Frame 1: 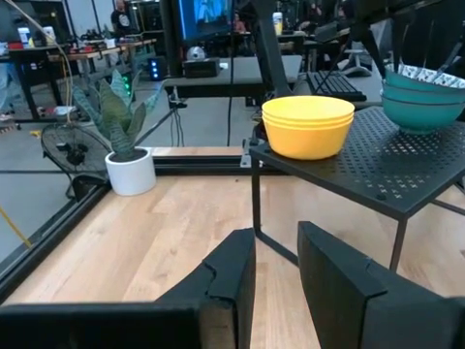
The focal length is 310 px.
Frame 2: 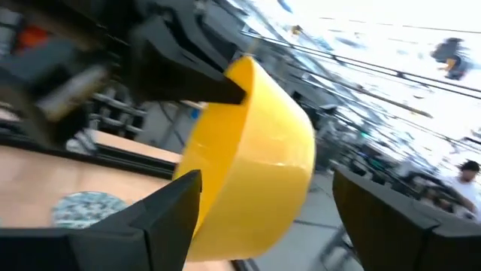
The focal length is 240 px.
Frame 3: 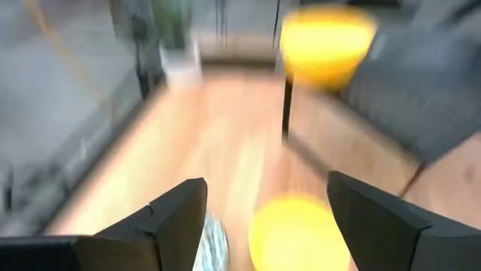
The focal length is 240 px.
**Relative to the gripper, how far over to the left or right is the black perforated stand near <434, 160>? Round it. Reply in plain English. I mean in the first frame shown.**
Lining my fingers up with the black perforated stand near <434, 160> takes a sideways move of 9 in right.

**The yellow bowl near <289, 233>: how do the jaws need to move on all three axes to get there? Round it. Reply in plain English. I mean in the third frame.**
For the tool tip to get to the yellow bowl near <289, 233>, move it 2 in right, 7 in down and 7 in forward.

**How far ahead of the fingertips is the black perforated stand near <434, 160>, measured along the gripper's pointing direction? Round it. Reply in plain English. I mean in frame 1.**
In the gripper's forward direction, the gap from the tips to the black perforated stand near <434, 160> measures 11 in.

